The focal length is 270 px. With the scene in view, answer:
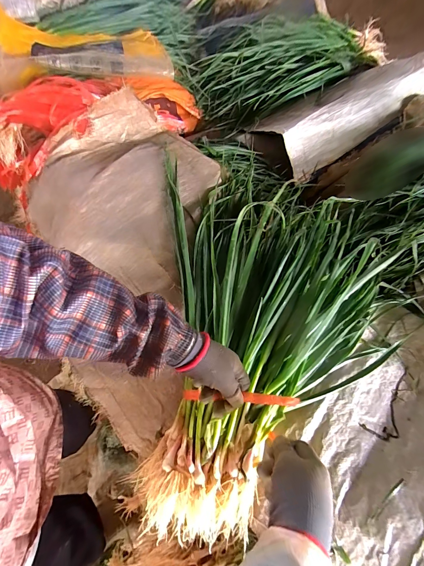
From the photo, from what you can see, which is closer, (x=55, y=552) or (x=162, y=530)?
(x=162, y=530)

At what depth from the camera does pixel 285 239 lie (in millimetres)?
530

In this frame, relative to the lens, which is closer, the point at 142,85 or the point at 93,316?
the point at 93,316

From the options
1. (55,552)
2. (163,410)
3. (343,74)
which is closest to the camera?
(163,410)

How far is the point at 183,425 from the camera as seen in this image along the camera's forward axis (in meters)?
0.44

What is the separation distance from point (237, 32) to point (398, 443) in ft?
3.45

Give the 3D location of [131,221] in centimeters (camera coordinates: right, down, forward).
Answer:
(-17.4, -13.1, 57.8)

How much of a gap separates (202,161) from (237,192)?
0.11 metres

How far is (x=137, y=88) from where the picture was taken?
0.71m

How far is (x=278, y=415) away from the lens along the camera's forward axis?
0.42m

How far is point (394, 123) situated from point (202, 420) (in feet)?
2.82

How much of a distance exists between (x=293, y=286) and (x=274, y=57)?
25.92 inches

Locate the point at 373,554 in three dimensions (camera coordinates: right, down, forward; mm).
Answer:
(234, 392, 389)

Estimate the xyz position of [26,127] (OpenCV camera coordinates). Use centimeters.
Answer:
(-48.6, -40.6, 70.3)

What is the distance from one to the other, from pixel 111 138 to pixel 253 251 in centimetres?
46.7

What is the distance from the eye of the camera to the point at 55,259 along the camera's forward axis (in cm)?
27.7

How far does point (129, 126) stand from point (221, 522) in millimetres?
822

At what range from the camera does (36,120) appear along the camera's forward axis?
653 millimetres

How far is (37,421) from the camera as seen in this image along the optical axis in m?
0.57

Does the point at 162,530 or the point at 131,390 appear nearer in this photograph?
the point at 162,530

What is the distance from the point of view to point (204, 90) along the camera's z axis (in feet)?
2.58

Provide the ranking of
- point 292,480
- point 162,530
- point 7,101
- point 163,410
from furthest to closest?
point 7,101 → point 163,410 → point 162,530 → point 292,480

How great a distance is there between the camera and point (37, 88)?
641 mm
